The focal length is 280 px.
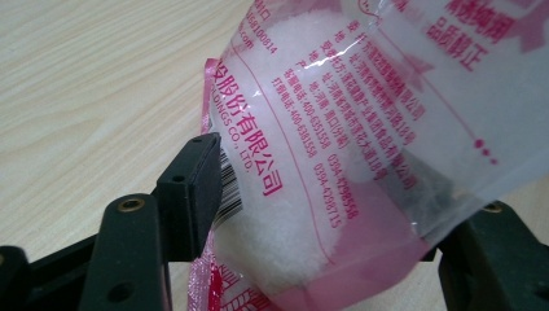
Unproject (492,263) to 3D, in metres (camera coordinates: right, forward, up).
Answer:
(0.042, 0.053, -0.021)

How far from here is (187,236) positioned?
2.90 inches

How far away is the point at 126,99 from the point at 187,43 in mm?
64

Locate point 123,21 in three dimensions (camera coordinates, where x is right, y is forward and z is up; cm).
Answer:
(-11.7, 21.7, 10.4)

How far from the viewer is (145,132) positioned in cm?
15.9

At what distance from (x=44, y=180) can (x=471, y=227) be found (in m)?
0.177

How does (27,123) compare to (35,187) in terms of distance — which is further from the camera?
(27,123)

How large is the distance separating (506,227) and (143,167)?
14.8 cm

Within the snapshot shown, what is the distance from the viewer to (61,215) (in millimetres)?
130

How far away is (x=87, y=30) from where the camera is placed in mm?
208

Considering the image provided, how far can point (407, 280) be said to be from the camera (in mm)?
124

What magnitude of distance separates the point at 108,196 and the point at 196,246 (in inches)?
3.41

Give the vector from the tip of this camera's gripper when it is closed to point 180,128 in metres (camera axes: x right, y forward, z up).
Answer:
(-0.064, 0.051, 0.017)

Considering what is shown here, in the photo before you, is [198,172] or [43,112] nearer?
[198,172]

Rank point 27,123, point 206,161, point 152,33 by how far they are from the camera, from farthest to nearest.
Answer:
point 152,33 > point 27,123 > point 206,161

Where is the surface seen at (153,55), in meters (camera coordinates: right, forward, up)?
(-0.085, 0.197, 0.071)

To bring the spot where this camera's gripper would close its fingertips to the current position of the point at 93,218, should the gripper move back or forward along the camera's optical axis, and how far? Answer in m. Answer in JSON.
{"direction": "forward", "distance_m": 0.019}

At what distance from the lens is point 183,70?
190mm

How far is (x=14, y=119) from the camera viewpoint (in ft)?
0.521

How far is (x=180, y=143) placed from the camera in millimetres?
157

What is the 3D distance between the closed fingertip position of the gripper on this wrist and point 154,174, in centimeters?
8.0

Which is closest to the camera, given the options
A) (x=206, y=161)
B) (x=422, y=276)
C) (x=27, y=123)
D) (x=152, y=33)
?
(x=206, y=161)

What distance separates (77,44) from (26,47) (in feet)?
0.104

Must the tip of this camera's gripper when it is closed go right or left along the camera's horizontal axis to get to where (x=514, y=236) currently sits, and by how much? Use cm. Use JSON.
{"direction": "right", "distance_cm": 4.2}

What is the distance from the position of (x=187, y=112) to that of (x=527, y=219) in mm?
194

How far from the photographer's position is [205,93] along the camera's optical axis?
0.164 m

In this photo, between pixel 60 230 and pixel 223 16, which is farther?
pixel 223 16
